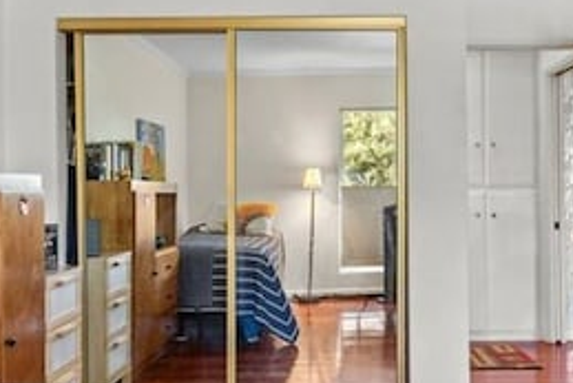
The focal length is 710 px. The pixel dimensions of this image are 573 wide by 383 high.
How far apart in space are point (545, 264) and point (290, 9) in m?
2.94

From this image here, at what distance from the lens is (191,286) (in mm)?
4057

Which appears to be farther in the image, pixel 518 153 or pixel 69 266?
pixel 518 153

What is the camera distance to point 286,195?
13.3 ft

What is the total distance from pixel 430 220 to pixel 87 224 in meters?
1.86

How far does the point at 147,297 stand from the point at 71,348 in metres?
0.56

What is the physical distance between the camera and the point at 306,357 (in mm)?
4084

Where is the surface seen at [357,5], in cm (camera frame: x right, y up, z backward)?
(39, 99, -375)

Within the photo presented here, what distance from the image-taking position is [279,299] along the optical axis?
162 inches

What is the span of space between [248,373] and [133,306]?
746 mm

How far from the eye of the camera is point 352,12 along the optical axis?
376 centimetres

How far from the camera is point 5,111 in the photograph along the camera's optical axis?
3.97 m

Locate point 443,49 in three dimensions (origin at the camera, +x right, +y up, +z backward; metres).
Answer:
(0.84, 0.75, -3.70)

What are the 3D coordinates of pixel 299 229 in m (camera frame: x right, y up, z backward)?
(0.09, -0.22, -4.12)

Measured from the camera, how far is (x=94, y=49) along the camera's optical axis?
13.2ft

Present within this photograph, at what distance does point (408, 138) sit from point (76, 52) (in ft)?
6.04

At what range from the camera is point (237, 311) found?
3985mm

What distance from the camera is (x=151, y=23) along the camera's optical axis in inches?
154

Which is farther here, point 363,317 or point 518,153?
point 518,153

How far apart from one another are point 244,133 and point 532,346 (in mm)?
2850
